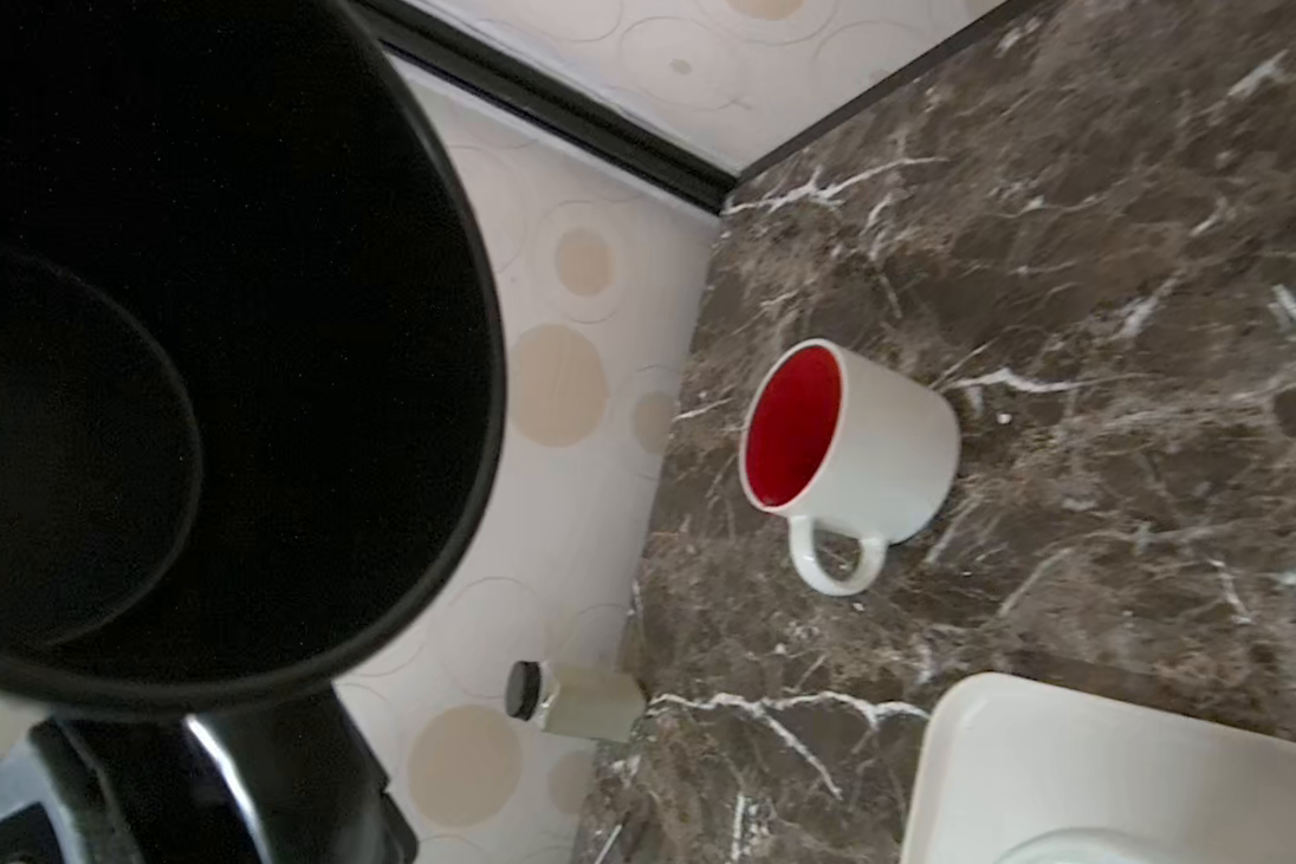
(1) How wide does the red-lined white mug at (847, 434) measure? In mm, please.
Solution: 108 mm.
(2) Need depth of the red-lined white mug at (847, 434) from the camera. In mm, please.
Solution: 370 mm.
